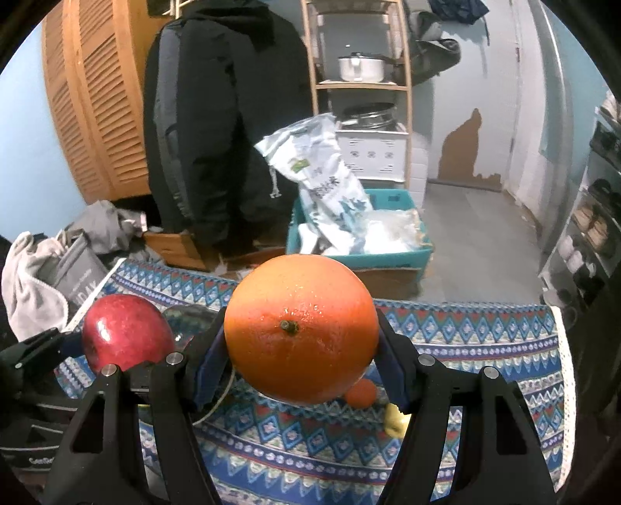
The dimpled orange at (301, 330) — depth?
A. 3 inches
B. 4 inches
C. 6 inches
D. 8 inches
A
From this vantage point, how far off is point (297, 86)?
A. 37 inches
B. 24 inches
B
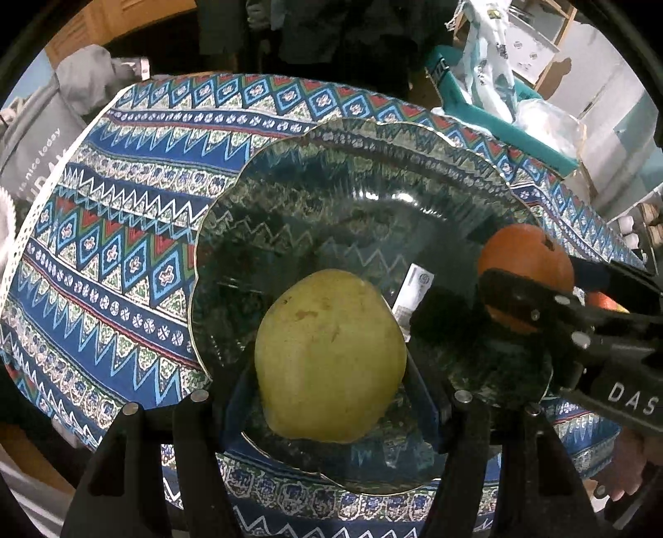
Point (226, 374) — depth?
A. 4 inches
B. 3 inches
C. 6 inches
B
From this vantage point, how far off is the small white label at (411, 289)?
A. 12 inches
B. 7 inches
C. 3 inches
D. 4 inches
B
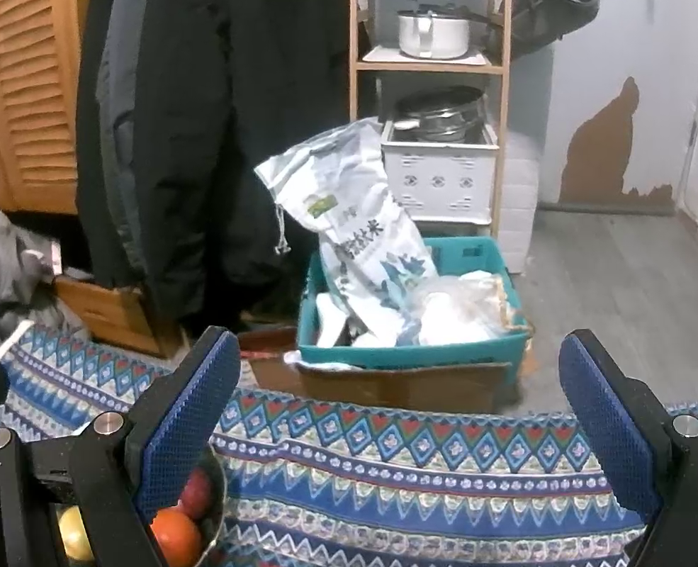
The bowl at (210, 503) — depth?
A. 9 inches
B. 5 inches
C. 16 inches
C
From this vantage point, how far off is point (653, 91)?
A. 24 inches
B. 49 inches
B
